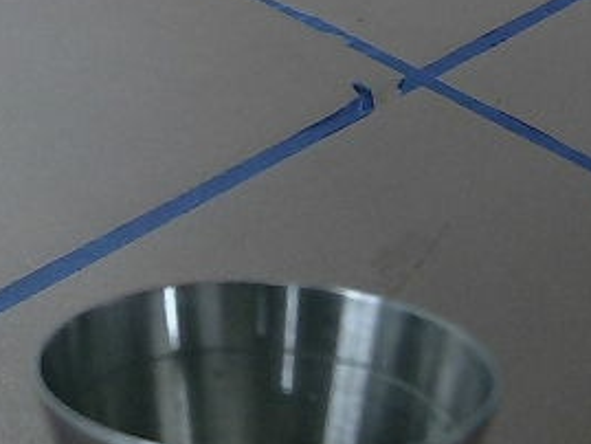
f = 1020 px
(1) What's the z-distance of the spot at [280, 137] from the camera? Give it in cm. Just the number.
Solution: 46.9
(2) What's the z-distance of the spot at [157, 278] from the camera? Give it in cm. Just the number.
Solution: 38.8
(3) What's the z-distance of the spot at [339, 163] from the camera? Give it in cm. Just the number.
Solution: 45.7
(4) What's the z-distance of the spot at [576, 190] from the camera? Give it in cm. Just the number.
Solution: 46.0
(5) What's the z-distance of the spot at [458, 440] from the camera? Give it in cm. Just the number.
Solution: 10.5
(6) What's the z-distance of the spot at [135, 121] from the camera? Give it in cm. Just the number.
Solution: 46.6
